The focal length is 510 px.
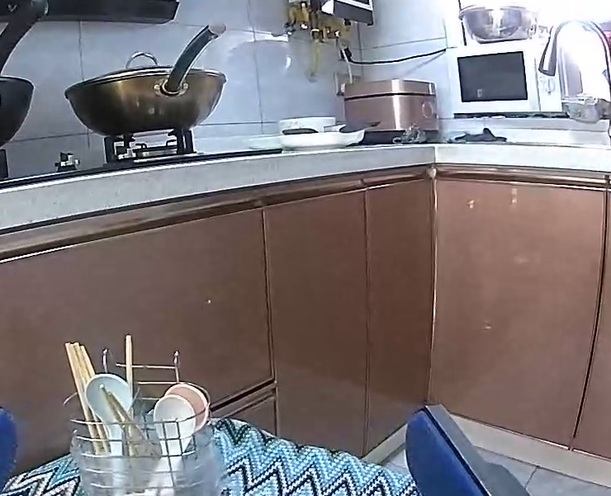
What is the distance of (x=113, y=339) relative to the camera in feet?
2.050

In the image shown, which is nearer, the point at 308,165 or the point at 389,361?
the point at 308,165

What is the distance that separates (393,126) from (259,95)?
439 millimetres

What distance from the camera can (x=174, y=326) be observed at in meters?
0.700

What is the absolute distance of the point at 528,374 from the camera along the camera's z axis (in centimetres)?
116.0

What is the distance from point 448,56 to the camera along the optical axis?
1.676 meters

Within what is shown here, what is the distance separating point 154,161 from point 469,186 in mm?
754

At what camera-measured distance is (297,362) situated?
0.919 metres

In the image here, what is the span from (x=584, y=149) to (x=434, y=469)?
1089 millimetres

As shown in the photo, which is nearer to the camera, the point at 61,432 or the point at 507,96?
the point at 61,432

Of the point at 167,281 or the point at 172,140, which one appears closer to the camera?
the point at 167,281

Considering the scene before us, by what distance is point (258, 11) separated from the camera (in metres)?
1.512

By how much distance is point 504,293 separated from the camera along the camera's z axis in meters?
1.175

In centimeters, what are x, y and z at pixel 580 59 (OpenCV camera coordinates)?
(88.3, -58.1, 134.7)

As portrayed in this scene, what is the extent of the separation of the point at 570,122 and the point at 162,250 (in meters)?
1.361

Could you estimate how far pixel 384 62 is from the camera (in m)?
1.833

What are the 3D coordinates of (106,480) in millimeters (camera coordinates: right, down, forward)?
(-186, 227, 426)

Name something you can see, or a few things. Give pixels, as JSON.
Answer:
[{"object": "wire utensil caddy", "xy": [146, 470]}]
